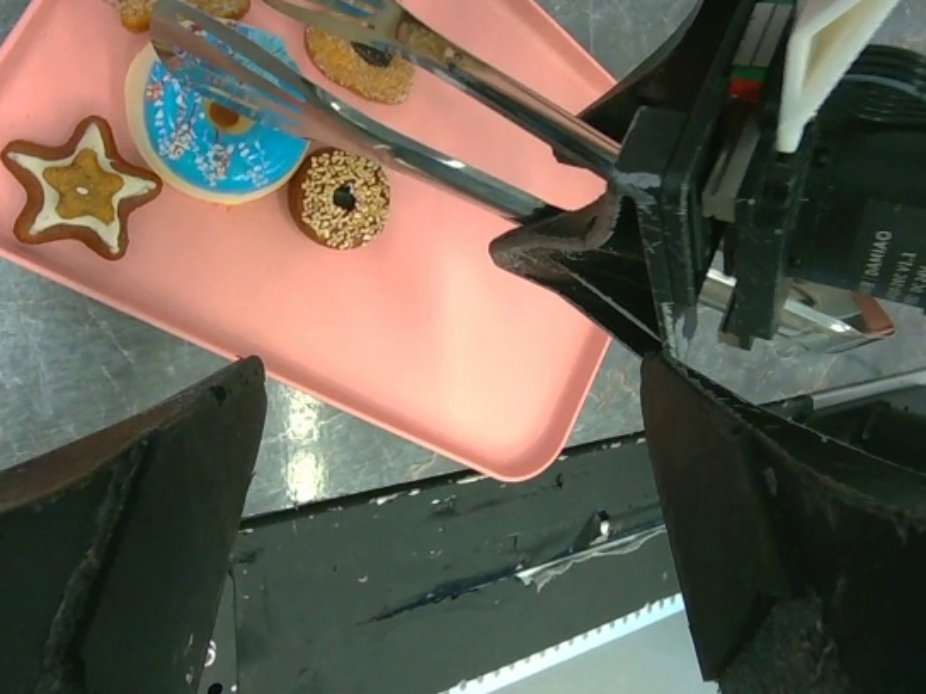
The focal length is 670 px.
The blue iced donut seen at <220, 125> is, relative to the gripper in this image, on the left.
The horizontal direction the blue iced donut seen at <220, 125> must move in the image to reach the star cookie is left.
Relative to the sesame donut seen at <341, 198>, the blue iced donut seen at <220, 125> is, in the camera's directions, 1.5 inches to the left, 0.9 inches up and 1.6 inches back.
